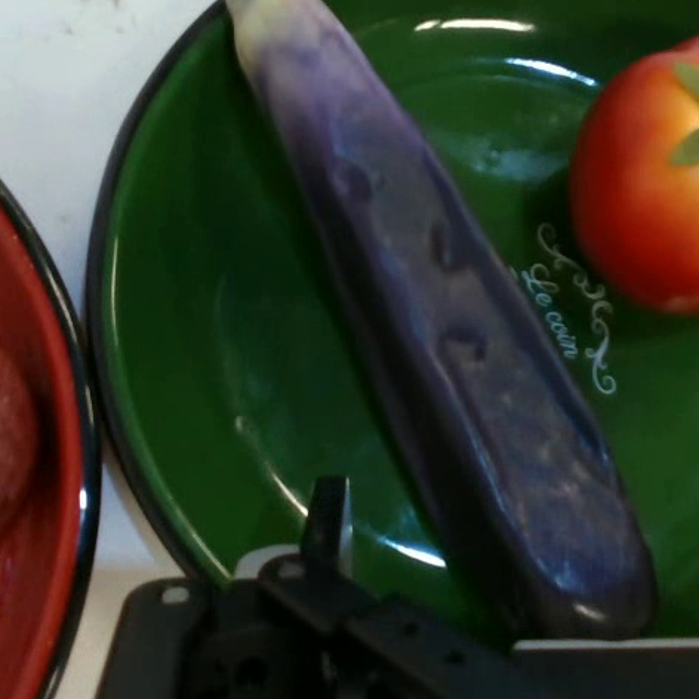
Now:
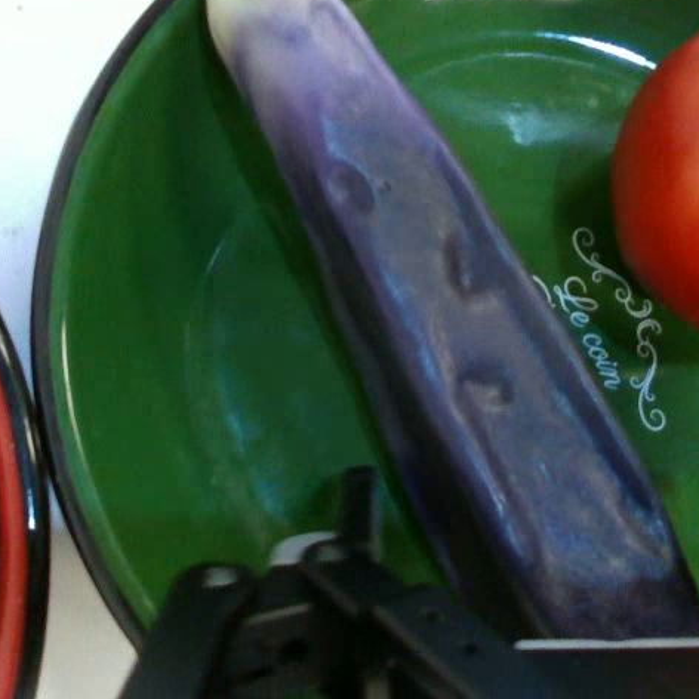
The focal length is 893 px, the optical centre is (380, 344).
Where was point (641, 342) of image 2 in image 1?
[596, 320]
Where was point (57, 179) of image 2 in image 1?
[108, 172]
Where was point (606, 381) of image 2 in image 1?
[565, 351]
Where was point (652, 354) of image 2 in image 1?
[604, 330]
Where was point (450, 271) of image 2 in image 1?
[434, 251]
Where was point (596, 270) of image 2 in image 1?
[557, 258]
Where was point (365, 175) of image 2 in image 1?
[364, 171]
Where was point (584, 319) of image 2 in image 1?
[547, 299]
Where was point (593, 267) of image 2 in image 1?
[554, 256]
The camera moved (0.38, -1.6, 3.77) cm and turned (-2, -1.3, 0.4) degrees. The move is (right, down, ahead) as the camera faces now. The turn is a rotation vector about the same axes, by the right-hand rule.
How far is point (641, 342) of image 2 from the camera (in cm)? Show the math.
In image 1: (596, 320)
Lens distortion: small
With the camera's turn undone = (596, 320) rotated by (2, 1.3, -0.4) degrees = (618, 287)
Shift in y = 287 − 342 = -55 px
Pixels from centre = 287 − 344 = -57 px
Depth = (focal length × move down − pixels from centre × move ahead) ÷ shift = (893 × (-1.6) − (-57) × 3.77) ÷ (-55) = (-1428.8 − (-214.89)) ÷ (-55) = -1213.91 ÷ (-55) = 22.1 cm
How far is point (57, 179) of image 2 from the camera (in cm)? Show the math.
In image 1: (108, 172)
Lens distortion: small
With the camera's turn undone = (108, 172) rotated by (2, 1.3, -0.4) degrees = (127, 143)
Shift in x = 127 − 57 = 70 px
Pixels from centre = 127 − 380 = -253 px
Depth = (focal length × move right − pixels from centre × move ahead) ÷ shift = (893 × 0.38 − (-253) × 3.77) ÷ 70 = (339.34 − (-953.81)) ÷ 70 = 1293.15 ÷ 70 = 18.5 cm
